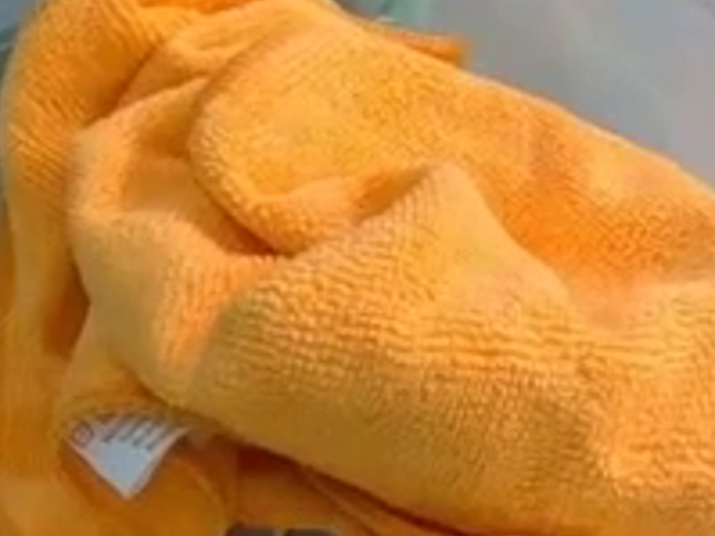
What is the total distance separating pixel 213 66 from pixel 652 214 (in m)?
0.09

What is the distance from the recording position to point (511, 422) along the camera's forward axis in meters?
0.19

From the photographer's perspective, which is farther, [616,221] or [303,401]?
[616,221]

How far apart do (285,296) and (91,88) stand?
86 mm

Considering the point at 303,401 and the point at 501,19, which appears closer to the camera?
the point at 303,401

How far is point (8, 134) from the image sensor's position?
24.2 cm

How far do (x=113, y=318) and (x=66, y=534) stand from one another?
56 mm

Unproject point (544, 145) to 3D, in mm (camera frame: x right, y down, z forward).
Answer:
(37, -24, 252)

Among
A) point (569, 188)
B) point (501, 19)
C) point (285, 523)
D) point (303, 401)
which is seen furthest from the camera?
point (501, 19)

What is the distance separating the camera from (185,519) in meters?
0.22

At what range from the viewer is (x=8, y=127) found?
0.24 meters

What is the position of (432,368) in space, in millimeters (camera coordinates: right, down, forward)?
(11, 16, 183)

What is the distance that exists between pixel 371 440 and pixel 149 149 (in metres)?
0.08

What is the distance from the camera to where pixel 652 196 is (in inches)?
9.42

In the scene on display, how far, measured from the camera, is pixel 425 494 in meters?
0.19

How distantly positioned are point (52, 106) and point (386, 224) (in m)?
0.09

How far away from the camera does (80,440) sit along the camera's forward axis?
225 mm

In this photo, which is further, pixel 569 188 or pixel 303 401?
pixel 569 188

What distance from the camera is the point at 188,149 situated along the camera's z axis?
0.23 meters

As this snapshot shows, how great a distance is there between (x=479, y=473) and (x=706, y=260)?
0.06 meters

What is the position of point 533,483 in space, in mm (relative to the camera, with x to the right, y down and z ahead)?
(27, 35, 192)

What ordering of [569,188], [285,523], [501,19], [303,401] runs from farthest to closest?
[501,19], [569,188], [285,523], [303,401]

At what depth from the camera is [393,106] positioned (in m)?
0.25
